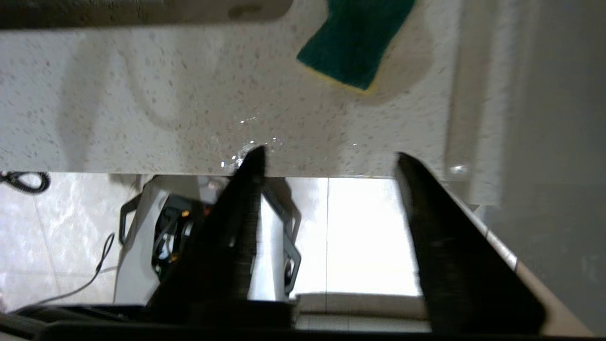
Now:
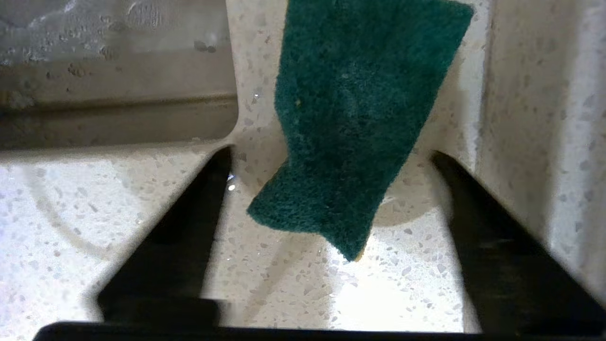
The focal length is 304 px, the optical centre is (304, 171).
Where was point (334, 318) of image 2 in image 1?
[344, 160]
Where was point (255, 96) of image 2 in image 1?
out of view
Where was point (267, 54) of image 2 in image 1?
out of view
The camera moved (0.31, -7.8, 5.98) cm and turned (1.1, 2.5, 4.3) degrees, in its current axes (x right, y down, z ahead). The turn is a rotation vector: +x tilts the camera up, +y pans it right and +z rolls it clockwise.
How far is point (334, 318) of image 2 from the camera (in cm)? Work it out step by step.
Same point in image 1: (344, 160)
Lens distortion: small
Corrected for the turn = (344, 160) rotated by (-1.1, -2.5, -4.3) degrees = (330, 163)
Parallax in y = 163 - 318 = -155 px
Pixels from centre = 163 - 171 = -8 px
Depth = (focal length * move down - pixels from centre * move ahead) / parallax = (304 * (-7.8) - (-8) * 5.98) / (-155) = (-2371.2 - (-47.84)) / (-155) = -2323.36 / (-155) = 15.0 cm
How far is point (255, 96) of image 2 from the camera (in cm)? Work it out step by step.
Same point in image 1: out of view, so can't triangulate
Depth by eye ~ 12.2 cm
